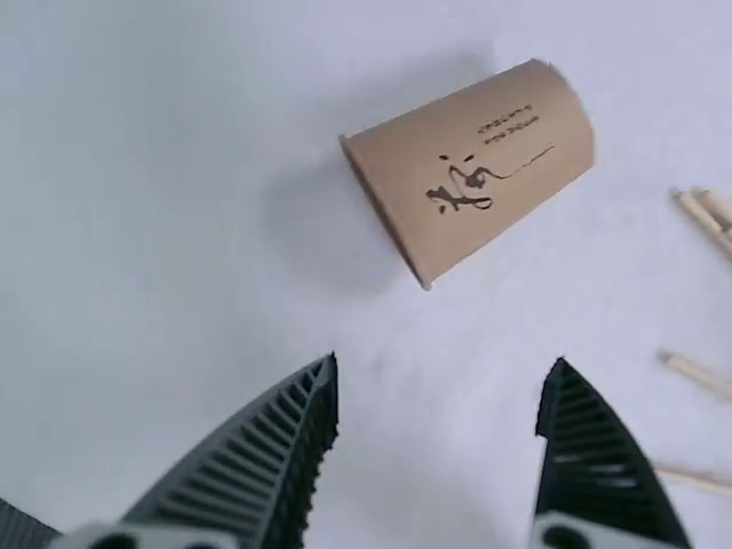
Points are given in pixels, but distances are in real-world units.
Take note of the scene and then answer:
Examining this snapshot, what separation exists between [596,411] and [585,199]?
167 mm

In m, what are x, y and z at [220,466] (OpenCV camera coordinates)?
(-0.026, 0.034, 0.092)

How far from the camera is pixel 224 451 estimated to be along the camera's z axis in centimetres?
9.5

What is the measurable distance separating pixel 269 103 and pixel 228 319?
0.112m

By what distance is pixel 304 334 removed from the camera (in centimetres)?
26.2

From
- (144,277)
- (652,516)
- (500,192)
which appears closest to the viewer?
(652,516)

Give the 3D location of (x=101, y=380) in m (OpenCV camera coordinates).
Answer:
(-0.141, 0.055, 0.275)

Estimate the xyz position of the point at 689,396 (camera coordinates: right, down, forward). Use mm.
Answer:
(150, 56, 241)

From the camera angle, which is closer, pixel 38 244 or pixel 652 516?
pixel 652 516

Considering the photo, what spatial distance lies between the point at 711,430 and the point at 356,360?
0.169m

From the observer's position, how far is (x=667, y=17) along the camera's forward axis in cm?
23.9

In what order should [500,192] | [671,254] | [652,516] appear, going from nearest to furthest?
1. [652,516]
2. [500,192]
3. [671,254]

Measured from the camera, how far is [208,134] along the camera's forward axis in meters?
0.266

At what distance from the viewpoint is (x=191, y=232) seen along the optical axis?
26.8 centimetres

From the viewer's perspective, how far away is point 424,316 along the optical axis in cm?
25.4

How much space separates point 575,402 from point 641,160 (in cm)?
17.9

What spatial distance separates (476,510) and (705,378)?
0.124 metres

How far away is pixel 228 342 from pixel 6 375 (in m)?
0.127

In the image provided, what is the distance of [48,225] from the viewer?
27.7 centimetres

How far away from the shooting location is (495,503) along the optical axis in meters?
0.252

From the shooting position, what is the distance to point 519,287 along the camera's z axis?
249 millimetres

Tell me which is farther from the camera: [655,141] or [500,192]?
[655,141]

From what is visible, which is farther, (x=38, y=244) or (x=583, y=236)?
(x=38, y=244)
